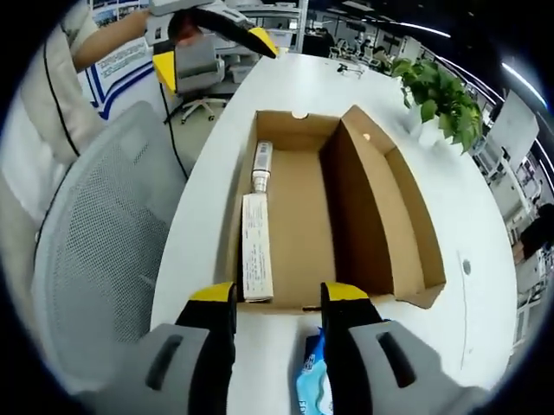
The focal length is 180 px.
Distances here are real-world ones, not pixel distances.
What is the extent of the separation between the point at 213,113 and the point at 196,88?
0.366m

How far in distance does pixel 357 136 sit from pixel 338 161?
0.207 feet

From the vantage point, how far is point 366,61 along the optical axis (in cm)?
362.1

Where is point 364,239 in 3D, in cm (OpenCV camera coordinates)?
(10.5, 4.2, 19.9)

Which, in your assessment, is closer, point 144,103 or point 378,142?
point 144,103

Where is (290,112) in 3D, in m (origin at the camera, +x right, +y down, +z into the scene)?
(0.022, -0.156, 0.283)

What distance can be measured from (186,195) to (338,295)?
0.915 ft

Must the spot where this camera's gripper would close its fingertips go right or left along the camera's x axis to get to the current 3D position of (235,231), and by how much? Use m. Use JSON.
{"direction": "left", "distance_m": 0.053}

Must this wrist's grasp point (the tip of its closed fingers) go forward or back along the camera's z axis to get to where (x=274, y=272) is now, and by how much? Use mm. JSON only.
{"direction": "forward", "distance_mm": 94}

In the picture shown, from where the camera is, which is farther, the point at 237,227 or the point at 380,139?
the point at 380,139

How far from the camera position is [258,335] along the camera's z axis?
6.96 inches

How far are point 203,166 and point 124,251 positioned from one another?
21.1 centimetres

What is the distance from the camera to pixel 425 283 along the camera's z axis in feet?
0.650

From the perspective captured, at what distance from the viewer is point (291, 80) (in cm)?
63.2

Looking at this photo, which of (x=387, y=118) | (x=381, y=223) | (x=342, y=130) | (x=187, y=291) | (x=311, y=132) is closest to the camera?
(x=381, y=223)

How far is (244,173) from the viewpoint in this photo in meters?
0.225

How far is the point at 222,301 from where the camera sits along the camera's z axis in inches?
3.24

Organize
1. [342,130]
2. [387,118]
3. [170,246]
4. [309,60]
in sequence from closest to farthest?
[170,246] → [342,130] → [387,118] → [309,60]

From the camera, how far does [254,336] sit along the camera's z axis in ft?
0.576

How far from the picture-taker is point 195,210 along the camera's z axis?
0.268 metres

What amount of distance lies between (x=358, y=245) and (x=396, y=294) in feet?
0.281

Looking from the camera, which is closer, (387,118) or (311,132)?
(311,132)

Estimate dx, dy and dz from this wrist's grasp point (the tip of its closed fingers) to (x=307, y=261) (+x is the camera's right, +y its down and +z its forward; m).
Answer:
(0.029, 0.021, 0.105)

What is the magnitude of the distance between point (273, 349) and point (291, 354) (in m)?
0.022

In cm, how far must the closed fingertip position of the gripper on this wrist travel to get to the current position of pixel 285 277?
9.9

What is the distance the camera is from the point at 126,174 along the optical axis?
198mm

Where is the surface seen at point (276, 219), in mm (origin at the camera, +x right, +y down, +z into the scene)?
(-2, 22, 266)
